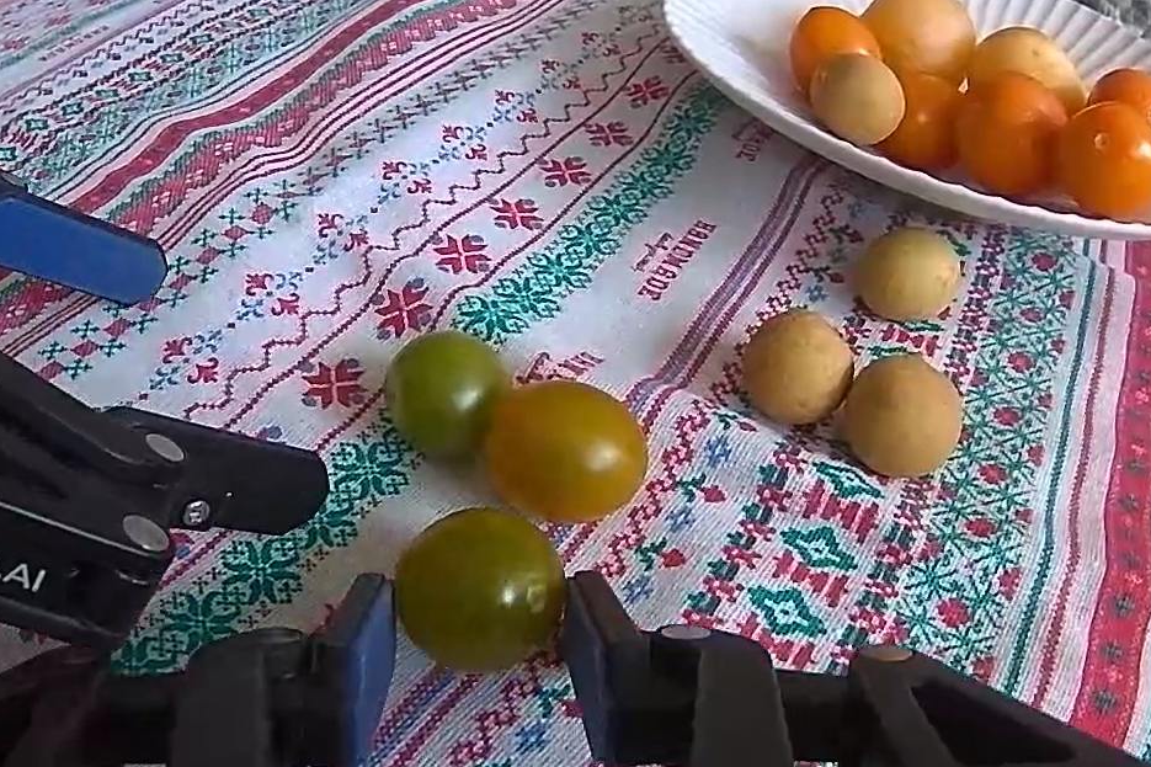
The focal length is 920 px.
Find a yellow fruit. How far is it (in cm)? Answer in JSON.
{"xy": [795, 365], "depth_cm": 18.9}
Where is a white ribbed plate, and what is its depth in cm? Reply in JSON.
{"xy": [734, 9], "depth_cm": 30.2}
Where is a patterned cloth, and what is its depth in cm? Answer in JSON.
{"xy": [378, 121], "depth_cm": 29.4}
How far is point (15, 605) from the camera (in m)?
0.10
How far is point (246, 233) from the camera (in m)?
0.25
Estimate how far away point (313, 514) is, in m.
0.17
